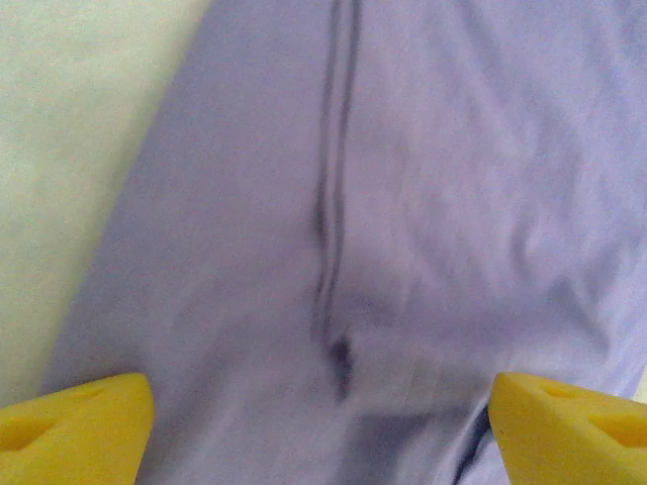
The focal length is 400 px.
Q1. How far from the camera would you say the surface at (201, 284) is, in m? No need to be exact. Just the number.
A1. 0.10

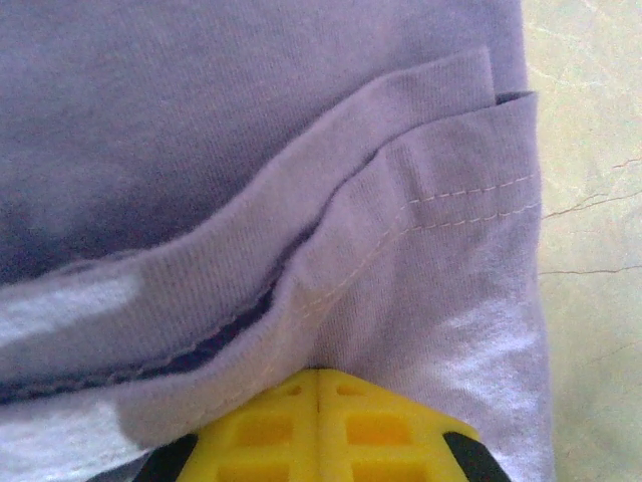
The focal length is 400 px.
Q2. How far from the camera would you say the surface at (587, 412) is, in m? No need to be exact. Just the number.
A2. 0.14

